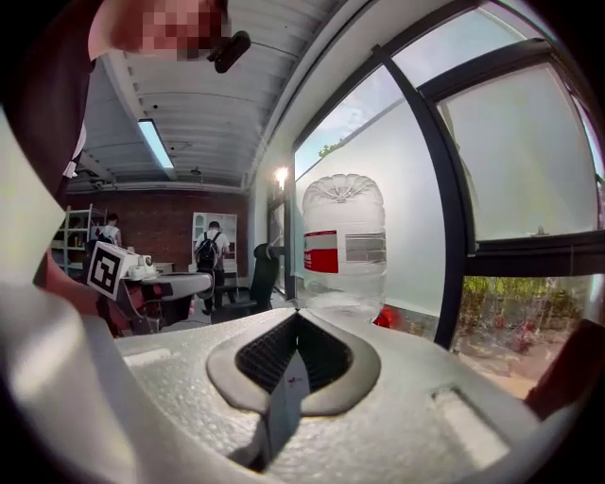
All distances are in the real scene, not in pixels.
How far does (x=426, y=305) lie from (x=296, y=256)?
4.789ft

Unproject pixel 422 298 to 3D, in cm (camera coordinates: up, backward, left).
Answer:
(-29.5, -55.1, -60.0)

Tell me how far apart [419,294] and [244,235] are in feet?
11.155

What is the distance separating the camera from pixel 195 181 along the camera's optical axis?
274.0cm

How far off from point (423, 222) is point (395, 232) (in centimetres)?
15.9

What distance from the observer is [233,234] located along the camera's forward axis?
10.446ft

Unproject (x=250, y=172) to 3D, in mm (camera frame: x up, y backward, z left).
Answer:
(1394, -2763, 1062)

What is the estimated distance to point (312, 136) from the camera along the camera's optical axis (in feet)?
4.868

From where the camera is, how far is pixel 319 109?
47.32 inches

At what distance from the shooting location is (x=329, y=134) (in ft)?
3.947

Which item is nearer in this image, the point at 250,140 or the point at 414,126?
the point at 414,126

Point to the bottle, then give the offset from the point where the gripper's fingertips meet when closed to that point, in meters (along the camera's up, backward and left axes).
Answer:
(345, 246), offset (0.036, -0.210, -0.109)

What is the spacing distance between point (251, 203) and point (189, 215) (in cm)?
160.1

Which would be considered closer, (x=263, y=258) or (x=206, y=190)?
(x=263, y=258)

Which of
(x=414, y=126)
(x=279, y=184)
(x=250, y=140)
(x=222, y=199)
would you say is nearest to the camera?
(x=414, y=126)

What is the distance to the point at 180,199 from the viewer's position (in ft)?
9.105

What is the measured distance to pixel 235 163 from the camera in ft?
8.666

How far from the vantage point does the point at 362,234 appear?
1.030ft
